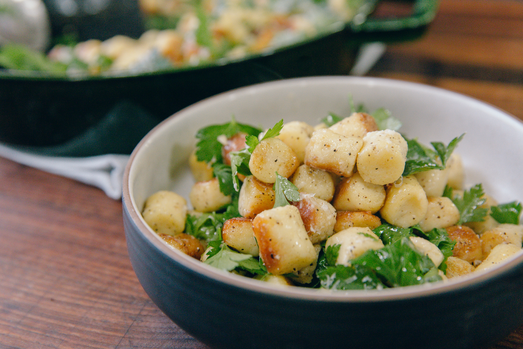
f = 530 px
width of the pale gnocchi dumpling at [283, 240] in scene - 1.9 cm
farther item, the flat-leaf parsley sprig at [246, 153] vs the parsley leaf at [397, 263] - The flat-leaf parsley sprig
